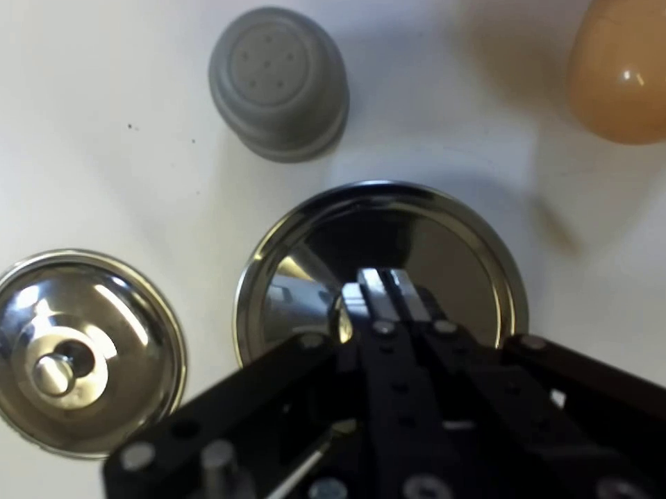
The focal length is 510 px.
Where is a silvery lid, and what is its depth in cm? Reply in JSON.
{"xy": [454, 249], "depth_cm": 18.5}
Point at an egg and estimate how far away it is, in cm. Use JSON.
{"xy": [648, 69], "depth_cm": 14.5}
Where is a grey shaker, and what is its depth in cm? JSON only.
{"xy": [280, 83], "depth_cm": 12.1}
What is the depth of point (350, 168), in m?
0.193
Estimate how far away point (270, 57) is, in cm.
12.1
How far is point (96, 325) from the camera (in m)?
0.211
